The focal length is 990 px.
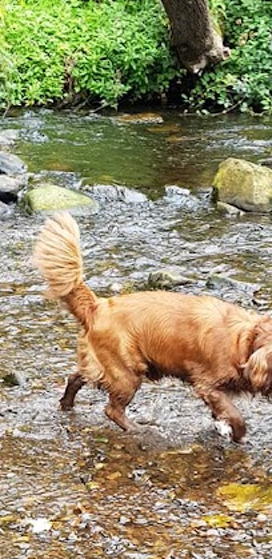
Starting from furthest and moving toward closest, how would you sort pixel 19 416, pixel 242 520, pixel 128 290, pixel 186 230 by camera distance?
pixel 186 230 > pixel 128 290 > pixel 19 416 > pixel 242 520

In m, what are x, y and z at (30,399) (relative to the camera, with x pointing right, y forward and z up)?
(-0.63, 5.88, -0.71)

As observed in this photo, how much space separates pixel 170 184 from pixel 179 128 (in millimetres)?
3695

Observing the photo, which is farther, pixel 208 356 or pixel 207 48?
pixel 207 48

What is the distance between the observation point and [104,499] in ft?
15.5

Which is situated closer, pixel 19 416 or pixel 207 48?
pixel 19 416

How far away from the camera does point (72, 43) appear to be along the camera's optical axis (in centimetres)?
1559

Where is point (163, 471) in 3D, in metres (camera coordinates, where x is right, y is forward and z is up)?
(0.14, 5.07, -0.99)

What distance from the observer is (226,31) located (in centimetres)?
1698

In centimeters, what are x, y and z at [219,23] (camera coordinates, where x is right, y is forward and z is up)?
(137, 1693, 413)

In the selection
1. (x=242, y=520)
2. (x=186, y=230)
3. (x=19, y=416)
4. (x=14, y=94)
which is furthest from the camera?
(x=14, y=94)

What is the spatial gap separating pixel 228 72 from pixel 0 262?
8.91m

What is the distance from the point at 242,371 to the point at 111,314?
803mm

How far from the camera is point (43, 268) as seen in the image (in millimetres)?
5396

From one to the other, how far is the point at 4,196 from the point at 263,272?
10.9 ft

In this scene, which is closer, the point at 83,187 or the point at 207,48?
the point at 83,187

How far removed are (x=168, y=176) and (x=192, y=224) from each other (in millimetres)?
2076

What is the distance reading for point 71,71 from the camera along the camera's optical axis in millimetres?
15411

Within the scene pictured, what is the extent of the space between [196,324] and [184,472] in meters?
0.83

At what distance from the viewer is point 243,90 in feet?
53.6

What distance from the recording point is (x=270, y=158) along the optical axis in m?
12.5

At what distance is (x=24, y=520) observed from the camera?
4496mm

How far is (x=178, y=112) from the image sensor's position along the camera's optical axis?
53.4ft
